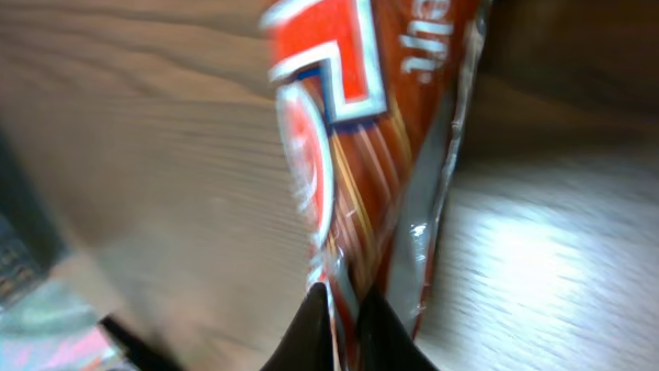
In camera coordinates, point (x=91, y=307) has a depth of 668mm.
In camera coordinates, point (x=401, y=126) has a depth of 79mm.
In camera coordinates, point (x=465, y=29) has a depth of 75mm.
In camera coordinates, point (x=200, y=257) has a depth of 234mm.
In camera coordinates, point (x=451, y=9) has a depth of 73mm.
In camera coordinates, point (x=412, y=38) has a depth of 76mm.
